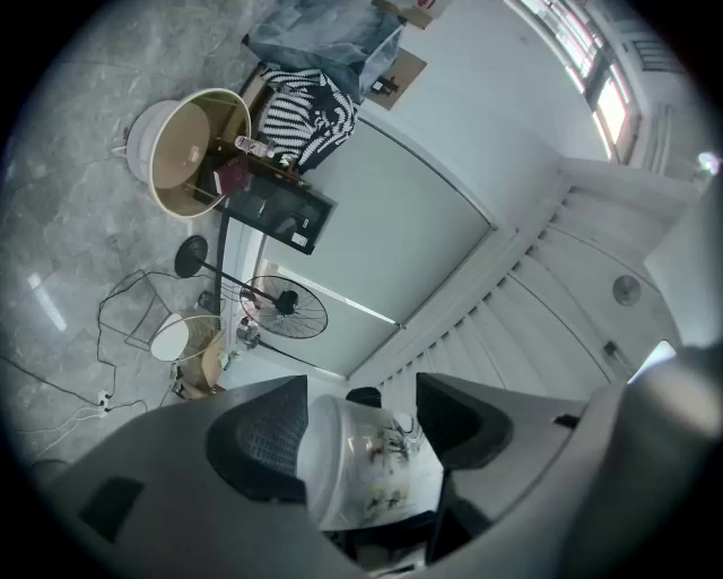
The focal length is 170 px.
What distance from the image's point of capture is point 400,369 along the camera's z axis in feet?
8.599

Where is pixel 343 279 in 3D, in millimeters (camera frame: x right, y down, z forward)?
(-232, -132, 2051)

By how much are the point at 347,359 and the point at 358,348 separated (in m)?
0.367

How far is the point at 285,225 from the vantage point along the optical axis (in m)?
1.095

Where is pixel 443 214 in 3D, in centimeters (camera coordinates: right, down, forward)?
(85.4, -81.5, 162.5)

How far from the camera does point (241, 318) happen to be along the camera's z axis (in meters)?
2.277

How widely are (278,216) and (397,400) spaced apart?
274.6cm

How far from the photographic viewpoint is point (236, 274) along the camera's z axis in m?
1.769

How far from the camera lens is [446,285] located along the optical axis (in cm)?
205.0

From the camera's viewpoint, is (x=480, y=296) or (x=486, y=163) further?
(x=480, y=296)

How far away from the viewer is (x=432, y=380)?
0.075 meters

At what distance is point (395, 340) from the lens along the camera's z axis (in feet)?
8.330

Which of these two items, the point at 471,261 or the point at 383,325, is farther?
the point at 383,325

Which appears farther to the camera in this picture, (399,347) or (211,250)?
(399,347)

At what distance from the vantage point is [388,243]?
180.7 centimetres

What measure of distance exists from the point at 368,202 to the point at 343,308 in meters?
1.358

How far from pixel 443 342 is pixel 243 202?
2604 mm
